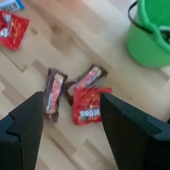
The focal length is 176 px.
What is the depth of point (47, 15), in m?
0.404
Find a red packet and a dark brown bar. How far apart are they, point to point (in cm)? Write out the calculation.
Red packet: at (86, 107), depth: about 34.0 cm
Dark brown bar: at (53, 93), depth: about 33.4 cm
Offset in the image plane: about 7.0 cm
Depth offset = 34.0 - 33.4 = 0.6 cm
Total distance = sqrt(offset in the image plane^2 + depth offset^2) = sqrt(7.0^2 + 0.6^2) = 7.0 cm
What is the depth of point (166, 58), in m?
0.293
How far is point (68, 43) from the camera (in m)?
0.388
